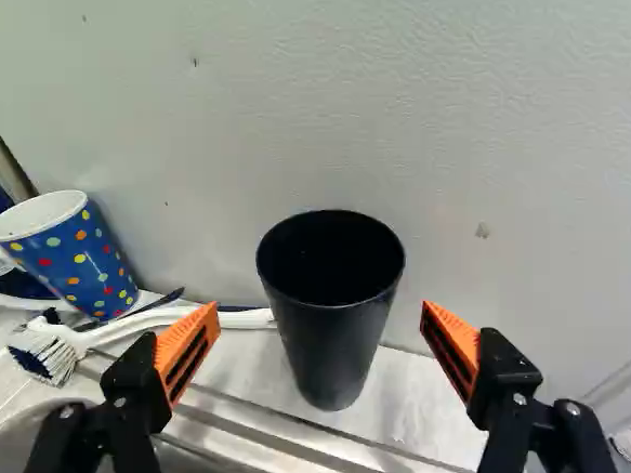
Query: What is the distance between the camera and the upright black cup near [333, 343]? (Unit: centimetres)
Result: The camera is 14 centimetres from the upright black cup near [333, 343].
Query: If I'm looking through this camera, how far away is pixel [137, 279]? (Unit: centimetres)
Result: 36 centimetres from the camera.
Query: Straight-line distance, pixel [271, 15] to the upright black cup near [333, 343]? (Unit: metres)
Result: About 0.18 metres, straight-line.
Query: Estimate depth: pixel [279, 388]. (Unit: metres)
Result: Close to 0.25 metres.
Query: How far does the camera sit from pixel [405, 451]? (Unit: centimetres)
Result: Around 20 centimetres.
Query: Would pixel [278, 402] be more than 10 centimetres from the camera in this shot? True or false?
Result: true
